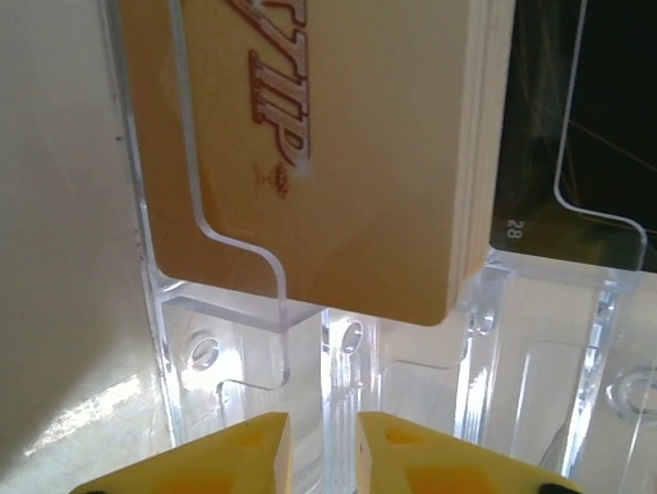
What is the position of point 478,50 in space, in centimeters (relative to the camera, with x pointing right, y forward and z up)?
(2.0, 6.6, 2.6)

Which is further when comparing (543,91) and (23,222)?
(543,91)

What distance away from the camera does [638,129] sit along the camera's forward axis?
9.4 cm

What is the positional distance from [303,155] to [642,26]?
0.07 metres

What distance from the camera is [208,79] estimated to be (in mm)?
75

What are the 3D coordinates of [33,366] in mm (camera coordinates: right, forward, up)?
(-50, 84, -20)

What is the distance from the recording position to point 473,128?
69 mm

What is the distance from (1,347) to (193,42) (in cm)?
5.7

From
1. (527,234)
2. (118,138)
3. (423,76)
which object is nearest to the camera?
(423,76)

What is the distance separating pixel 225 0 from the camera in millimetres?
70

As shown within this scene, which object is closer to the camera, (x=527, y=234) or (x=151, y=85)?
(x=151, y=85)

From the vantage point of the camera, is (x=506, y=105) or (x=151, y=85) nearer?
(x=151, y=85)

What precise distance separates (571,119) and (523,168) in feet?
0.04

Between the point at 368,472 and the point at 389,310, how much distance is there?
0.081 ft

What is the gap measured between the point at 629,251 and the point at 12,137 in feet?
0.37

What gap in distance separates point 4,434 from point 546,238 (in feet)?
0.36

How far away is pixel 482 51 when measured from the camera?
6.7cm

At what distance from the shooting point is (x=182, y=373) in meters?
0.11

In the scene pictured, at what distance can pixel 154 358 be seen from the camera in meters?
0.10

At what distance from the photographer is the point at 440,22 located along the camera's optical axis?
0.06 metres

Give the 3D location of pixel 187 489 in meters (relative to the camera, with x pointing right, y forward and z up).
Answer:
(-0.020, 0.070, -0.034)

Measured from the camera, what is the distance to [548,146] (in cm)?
10.2

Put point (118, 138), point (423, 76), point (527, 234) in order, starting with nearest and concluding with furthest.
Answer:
point (423, 76), point (118, 138), point (527, 234)
